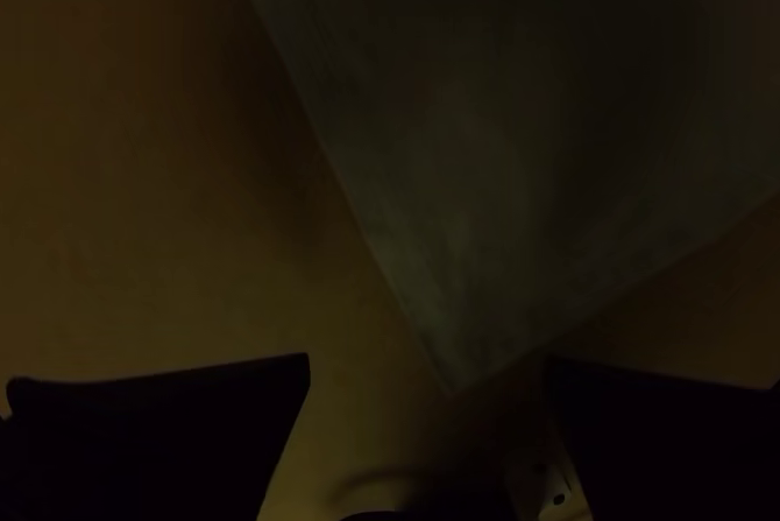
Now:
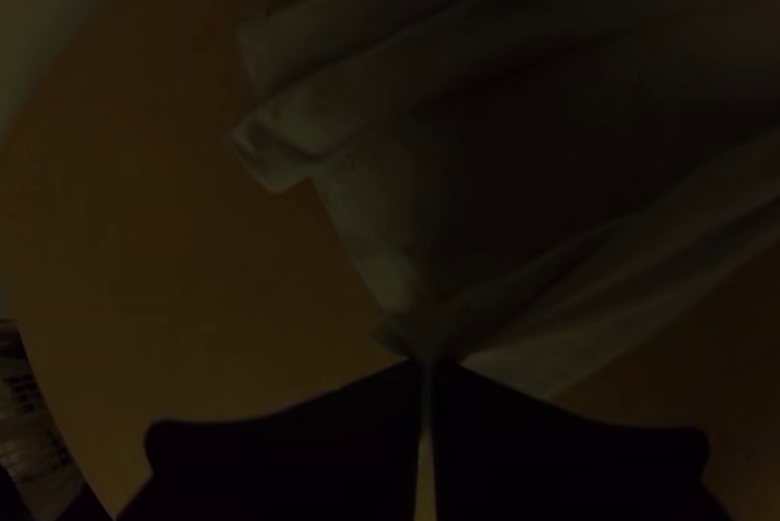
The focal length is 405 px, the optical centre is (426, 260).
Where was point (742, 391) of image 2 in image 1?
[693, 68]
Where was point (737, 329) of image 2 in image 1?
out of view
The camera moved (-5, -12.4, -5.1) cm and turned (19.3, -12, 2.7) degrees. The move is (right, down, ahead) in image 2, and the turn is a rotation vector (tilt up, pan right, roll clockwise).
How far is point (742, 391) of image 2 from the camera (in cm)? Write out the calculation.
In image 1: (693, 68)
Lens distortion: too large to triangulate
Depth: about 17.7 cm
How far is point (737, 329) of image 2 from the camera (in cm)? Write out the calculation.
In image 1: out of view, so can't triangulate
Depth: about 17.9 cm
